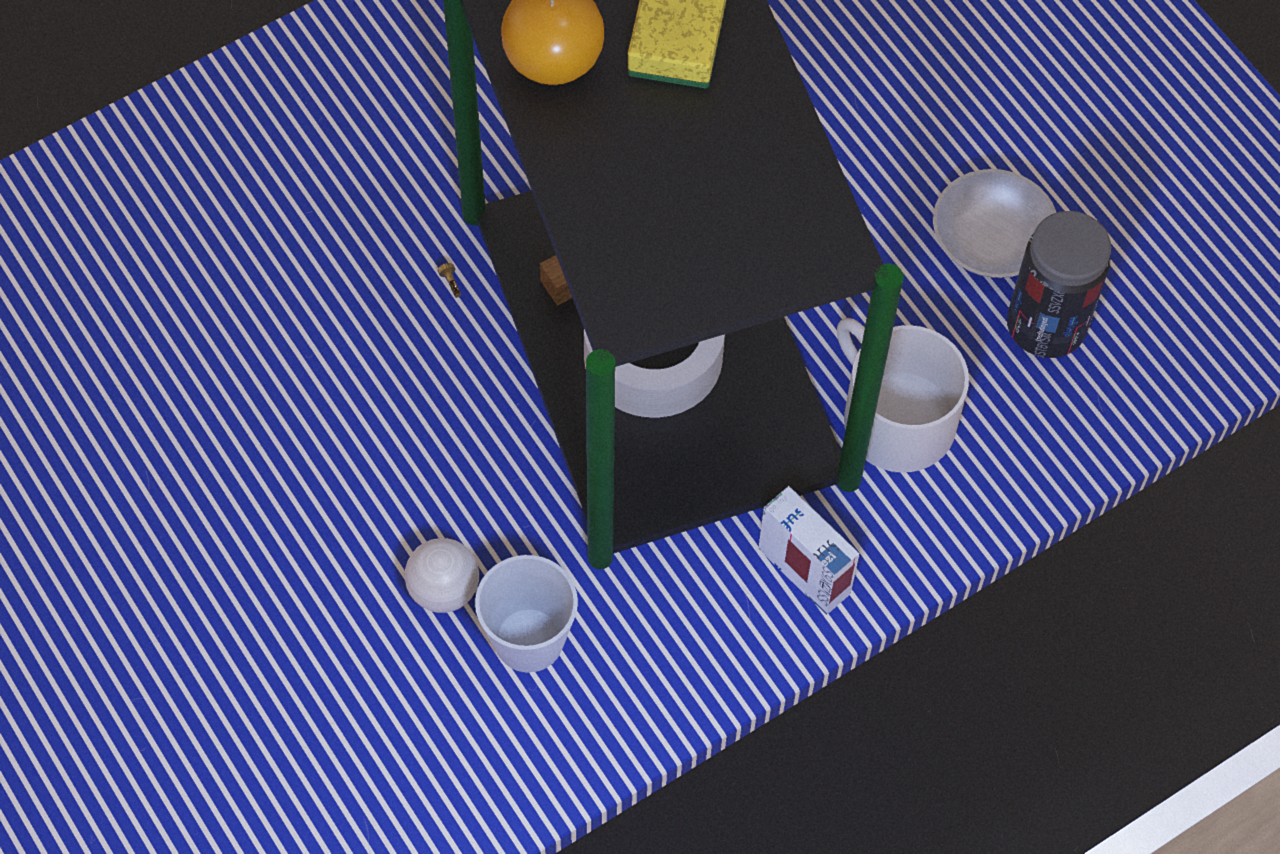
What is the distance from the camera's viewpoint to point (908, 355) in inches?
82.73

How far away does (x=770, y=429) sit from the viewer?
2.094m

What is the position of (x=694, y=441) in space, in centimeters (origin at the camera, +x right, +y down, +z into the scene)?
(4.3, 1.1, 208.8)

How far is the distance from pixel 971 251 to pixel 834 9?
0.266 meters

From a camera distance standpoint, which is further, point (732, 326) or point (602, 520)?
point (602, 520)

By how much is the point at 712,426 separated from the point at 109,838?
1.842ft

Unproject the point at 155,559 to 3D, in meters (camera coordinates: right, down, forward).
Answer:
(-0.376, 0.103, 2.051)

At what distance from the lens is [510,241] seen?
216.7 cm

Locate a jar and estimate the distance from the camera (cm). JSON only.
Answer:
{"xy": [1059, 284], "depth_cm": 203.8}

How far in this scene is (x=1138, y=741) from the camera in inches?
112.90

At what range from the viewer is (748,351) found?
212.5 centimetres

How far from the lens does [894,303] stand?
5.953ft

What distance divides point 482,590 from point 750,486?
0.795 feet

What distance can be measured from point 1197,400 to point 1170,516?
884mm

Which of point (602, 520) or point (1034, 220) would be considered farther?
point (1034, 220)

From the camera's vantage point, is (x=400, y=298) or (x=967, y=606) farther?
(x=967, y=606)

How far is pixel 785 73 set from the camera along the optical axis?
1869 millimetres

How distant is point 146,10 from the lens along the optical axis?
10.750 ft

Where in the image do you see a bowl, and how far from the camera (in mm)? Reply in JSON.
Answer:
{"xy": [989, 220], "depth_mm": 2193}
